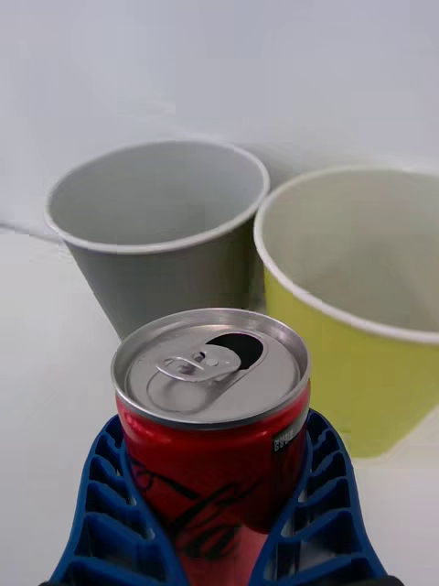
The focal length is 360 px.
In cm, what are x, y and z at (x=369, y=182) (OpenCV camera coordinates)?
(13.9, -10.2, 32.3)

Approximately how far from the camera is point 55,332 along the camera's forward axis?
0.51m

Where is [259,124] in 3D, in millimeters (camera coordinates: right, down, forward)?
(46, -181, 377)

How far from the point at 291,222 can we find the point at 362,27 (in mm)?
165

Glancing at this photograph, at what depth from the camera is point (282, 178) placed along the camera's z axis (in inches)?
15.95

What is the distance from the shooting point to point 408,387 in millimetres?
234

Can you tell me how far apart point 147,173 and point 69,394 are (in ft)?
0.92

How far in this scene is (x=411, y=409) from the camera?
26.6 centimetres

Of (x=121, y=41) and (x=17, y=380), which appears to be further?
(x=17, y=380)

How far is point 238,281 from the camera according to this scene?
0.33 metres

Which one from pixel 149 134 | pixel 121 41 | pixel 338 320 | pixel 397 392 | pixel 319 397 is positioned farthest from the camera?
pixel 149 134

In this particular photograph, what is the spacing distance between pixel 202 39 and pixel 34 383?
0.43m

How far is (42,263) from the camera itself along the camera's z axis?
626mm

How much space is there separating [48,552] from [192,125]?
1.485ft

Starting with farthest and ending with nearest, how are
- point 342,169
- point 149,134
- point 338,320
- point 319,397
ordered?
point 149,134
point 342,169
point 319,397
point 338,320

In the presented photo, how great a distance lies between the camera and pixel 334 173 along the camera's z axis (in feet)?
1.05

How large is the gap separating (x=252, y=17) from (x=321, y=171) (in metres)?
0.15

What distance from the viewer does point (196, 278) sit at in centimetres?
29.1

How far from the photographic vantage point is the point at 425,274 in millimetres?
356

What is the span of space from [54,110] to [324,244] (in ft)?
1.31

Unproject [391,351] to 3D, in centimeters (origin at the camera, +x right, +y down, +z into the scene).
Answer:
(10.0, 3.1, 20.3)

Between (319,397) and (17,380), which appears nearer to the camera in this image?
(319,397)

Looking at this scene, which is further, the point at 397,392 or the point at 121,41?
the point at 121,41
